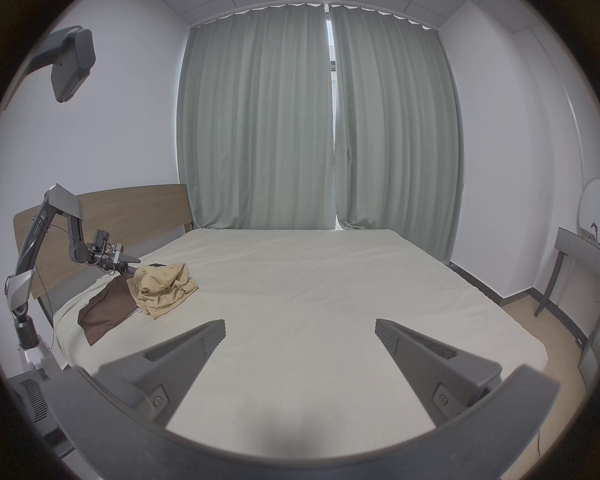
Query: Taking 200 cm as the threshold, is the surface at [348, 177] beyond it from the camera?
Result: no
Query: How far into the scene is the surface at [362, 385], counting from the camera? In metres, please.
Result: 0.25 m
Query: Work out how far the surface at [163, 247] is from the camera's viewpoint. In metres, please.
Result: 1.01 m
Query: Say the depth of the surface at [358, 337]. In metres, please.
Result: 0.37 m
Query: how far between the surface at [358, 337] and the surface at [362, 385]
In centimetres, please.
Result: 13 cm
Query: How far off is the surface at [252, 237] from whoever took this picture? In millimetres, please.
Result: 1235 mm
